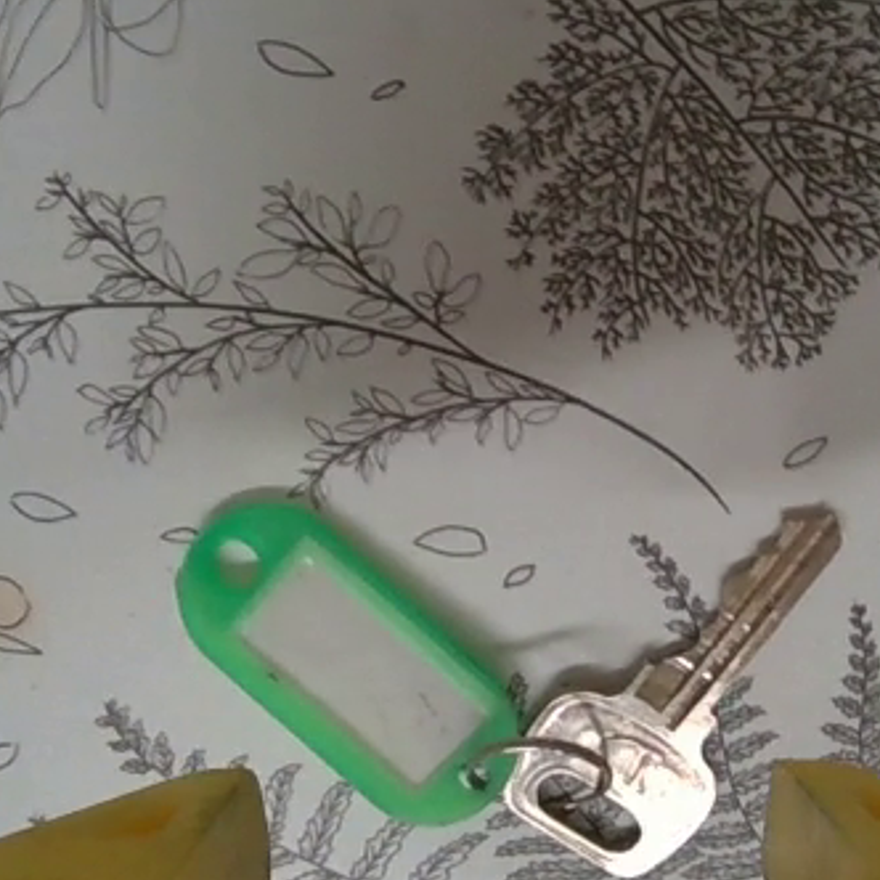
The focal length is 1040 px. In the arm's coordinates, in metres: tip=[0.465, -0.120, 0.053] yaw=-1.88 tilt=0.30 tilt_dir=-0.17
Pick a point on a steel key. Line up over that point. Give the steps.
Steel key: at (687, 698)
Going straight down, the gripper lands at: (524, 660)
Error right in the picture ≈ 0.020 m
Error up in the picture ≈ -0.005 m
Picture right, in the arm's axes = (cos(yaw), sin(yaw)) = (cos(-1.88), sin(-1.88)) = (-0.304, -0.953)
Picture up, in the arm's axes = (-sin(yaw), cos(yaw)) = (0.953, -0.304)
Move = error right × picture right + error up × picture up = 0.020 × (-0.304, -0.953) + (-0.005) × (0.953, -0.304) = (-0.011, -0.018) m
New position = tip + move = (0.465, -0.120) + (-0.011, -0.018) = (0.454, -0.138) m
Distance to move = √((-0.011)² + (-0.018)²) = 0.021 m
Lined up before the move (within 0.02 m)? 0.021 ≥ 0.02, so no
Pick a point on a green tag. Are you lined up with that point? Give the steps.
Green tag: at (351, 671)
Going straight down, the gripper lands at: (524, 660)
Error right in the picture ≈ -0.022 m
Error up in the picture ≈ -0.002 m
Picture right, in the arm's axes = (cos(yaw), sin(yaw)) = (cos(-1.88), sin(-1.88)) = (-0.304, -0.953)
Picture up, in the arm's axes = (-sin(yaw), cos(yaw)) = (0.953, -0.304)
Move = error right × picture right + error up × picture up = -0.022 × (-0.304, -0.953) + (-0.002) × (0.953, -0.304) = (0.005, 0.022) m
New position = tip + move = (0.465, -0.120) + (0.005, 0.022) = (0.470, -0.098) m
Distance to move = √(0.005² + 0.022²) = 0.023 m
Lined up (within 0.02 m)? 0.023 ≥ 0.02, so no
